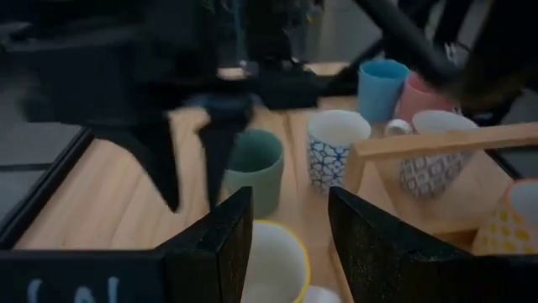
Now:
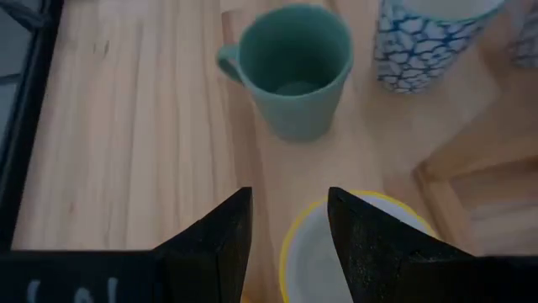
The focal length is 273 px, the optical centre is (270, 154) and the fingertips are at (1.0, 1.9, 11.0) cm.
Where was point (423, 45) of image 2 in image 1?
[327, 159]
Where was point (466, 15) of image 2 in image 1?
[342, 143]
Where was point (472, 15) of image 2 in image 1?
[345, 144]
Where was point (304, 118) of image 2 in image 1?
[255, 192]
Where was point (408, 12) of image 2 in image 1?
[315, 139]
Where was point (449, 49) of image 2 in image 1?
[342, 163]
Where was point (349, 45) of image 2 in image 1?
[282, 149]
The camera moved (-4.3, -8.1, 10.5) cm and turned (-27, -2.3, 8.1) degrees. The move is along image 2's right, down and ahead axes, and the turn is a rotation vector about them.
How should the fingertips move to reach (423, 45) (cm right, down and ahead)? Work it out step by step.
Match in image 1: (327, 159)
Lens distortion: small
Without the rotation = (327, 159) rotated by (27, 2.3, -8.1) degrees = (336, 10)
Disparity in x = 336 - 423 = -87 px
Pixels from centre = 336 - 270 = 66 px
Depth = (focal length * move right - pixels from centre * move ahead) / disparity = (273 * (-4.3) - 66 * 10.5) / (-87) = (-1173.9 - 693) / (-87) = -1866.9 / (-87) = 21.5 cm
Right of the camera = (x - centre x) * depth / focal length = (423 - 270) * 21.5 / 273 = 12.0 cm
Down from the camera = (y - centre y) * depth / focal length = (45 - 154) * 21.5 / 273 = -8.6 cm
From the fingertips = (right, down, depth) - fingertips = (12.0, -8.6, 21.5) - (1.0, 1.9, 11.0) = (11.0, -10.5, 10.5) cm
Is that point where the fingertips would close? no
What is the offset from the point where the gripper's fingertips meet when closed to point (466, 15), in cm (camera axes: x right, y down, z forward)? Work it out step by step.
Match in image 1: (342, 143)
Lens distortion: small
Without the rotation = (342, 143) rotated by (27, 2.3, -8.1) degrees = (353, -14)
Disparity in x = 353 - 466 = -113 px
Pixels from centre = 353 - 270 = 83 px
Depth = (focal length * move right - pixels from centre * move ahead) / disparity = (273 * (-4.3) - 83 * 10.5) / (-113) = (-1173.9 - 871.5) / (-113) = -2045.4 / (-113) = 18.1 cm
Right of the camera = (x - centre x) * depth / focal length = (466 - 270) * 18.1 / 273 = 13.0 cm
Down from the camera = (y - centre y) * depth / focal length = (15 - 154) * 18.1 / 273 = -9.2 cm
From the fingertips = (right, down, depth) - fingertips = (13.0, -9.2, 18.1) - (1.0, 1.9, 11.0) = (12.0, -11.1, 7.1) cm
Is that point where the fingertips would close? no
